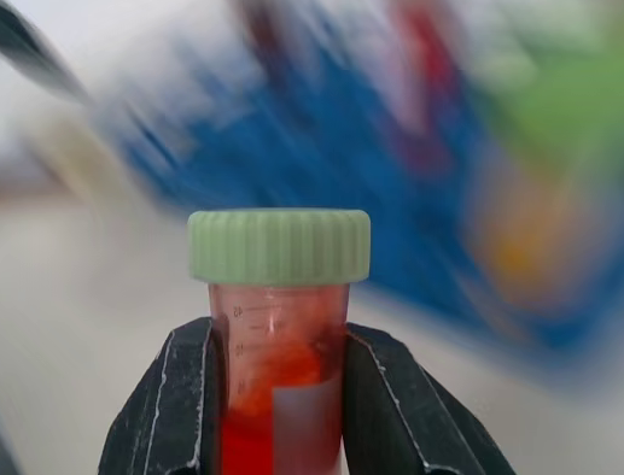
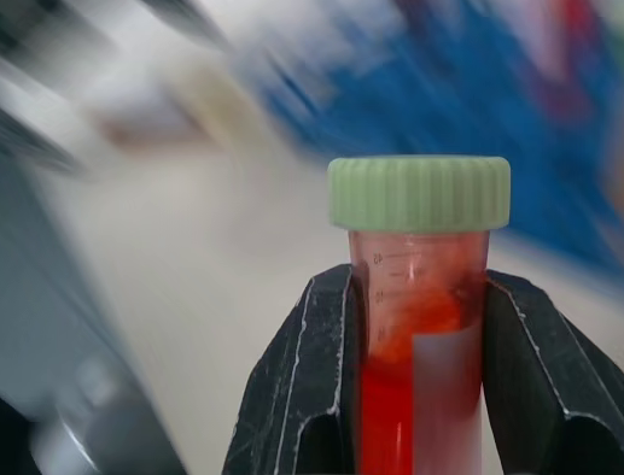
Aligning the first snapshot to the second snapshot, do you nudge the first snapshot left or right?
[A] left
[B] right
B
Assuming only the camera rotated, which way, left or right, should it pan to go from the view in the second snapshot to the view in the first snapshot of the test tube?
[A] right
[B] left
A
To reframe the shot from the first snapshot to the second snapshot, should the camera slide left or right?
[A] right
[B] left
B
